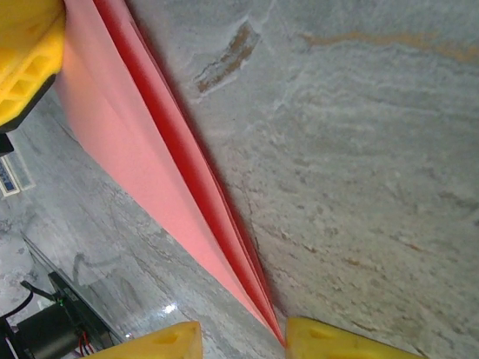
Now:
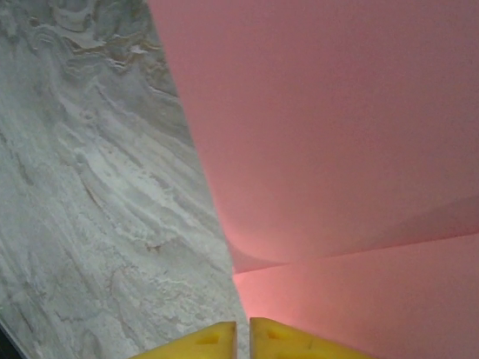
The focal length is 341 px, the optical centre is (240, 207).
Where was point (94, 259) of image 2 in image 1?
[96, 201]
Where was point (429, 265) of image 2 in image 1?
out of view
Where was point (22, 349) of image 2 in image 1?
[101, 317]
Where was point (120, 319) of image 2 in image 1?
[133, 255]
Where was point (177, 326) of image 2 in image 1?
[168, 238]
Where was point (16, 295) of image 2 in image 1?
[79, 269]
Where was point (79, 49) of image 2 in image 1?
out of view
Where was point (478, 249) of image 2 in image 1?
out of view
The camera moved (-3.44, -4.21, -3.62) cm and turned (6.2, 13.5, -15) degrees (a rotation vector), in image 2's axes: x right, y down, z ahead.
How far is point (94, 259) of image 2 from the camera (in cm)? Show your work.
Same point in image 1: (96, 201)
Lens distortion: small
Corrected for the turn = (96, 201) rotated by (-6.2, -13.5, 15) degrees = (-7, 186)
Parallax in x = -7 - 94 = -101 px
Pixels from centre = -7 - 240 = -247 px
Depth = (focal length · move right - pixels from centre · move ahead) / parallax = (341 · (-3.44) - (-247) · (-3.62)) / (-101) = (-1173.04 - 894.14) / (-101) = -2067.18 / (-101) = 20.5 cm
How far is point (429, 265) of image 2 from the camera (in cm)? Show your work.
Same point in image 1: out of view, so can't triangulate
Estimated depth ≈ 8.8 cm
